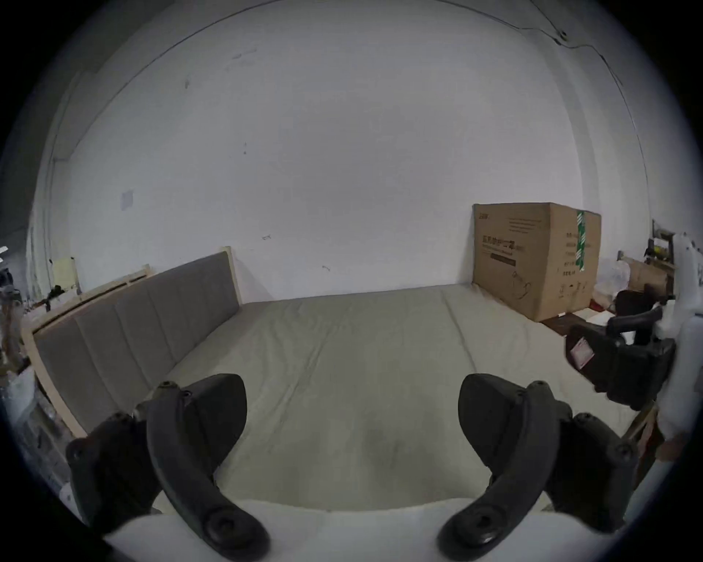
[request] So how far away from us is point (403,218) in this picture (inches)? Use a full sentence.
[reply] The range from the camera to point (403,218) is 44 in.
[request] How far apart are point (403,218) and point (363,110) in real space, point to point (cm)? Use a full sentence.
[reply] The straight-line distance between point (403,218) and point (363,110) is 68 cm.
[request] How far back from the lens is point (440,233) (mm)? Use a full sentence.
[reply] The camera sees point (440,233) at a depth of 1141 mm.
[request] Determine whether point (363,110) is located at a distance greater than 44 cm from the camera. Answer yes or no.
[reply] Yes.
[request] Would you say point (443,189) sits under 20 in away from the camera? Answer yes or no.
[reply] No.
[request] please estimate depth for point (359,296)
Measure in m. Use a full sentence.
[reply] Along the camera's viewing axis, point (359,296) is 1.15 m out.
